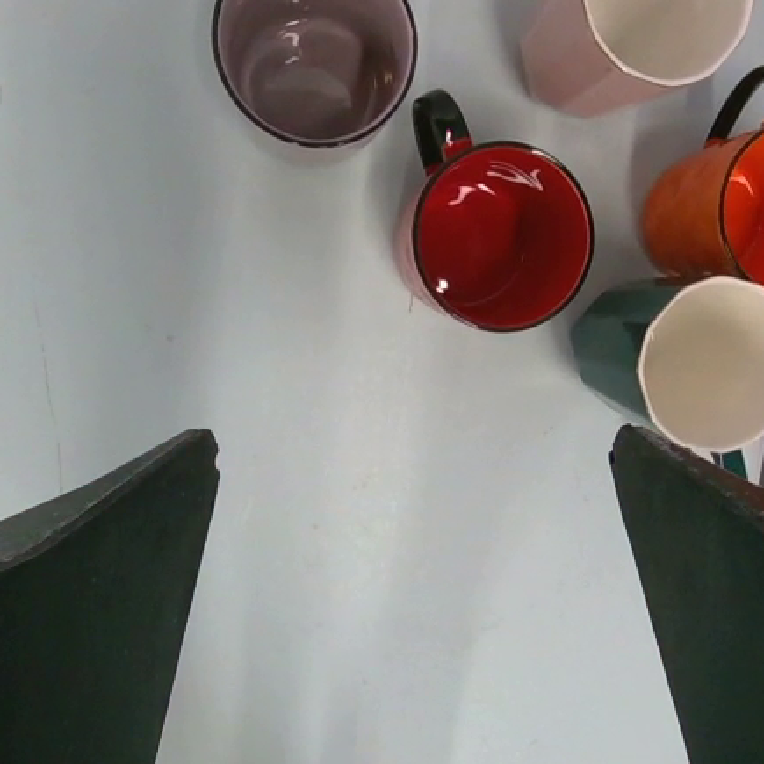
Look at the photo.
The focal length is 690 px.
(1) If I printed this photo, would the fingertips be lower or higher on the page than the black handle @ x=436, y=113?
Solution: lower
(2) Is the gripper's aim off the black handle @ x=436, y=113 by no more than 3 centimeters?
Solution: no
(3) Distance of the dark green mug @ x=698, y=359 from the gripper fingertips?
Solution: 244 millimeters
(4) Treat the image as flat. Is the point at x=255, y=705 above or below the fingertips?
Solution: below
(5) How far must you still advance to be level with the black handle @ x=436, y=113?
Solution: 211 millimeters
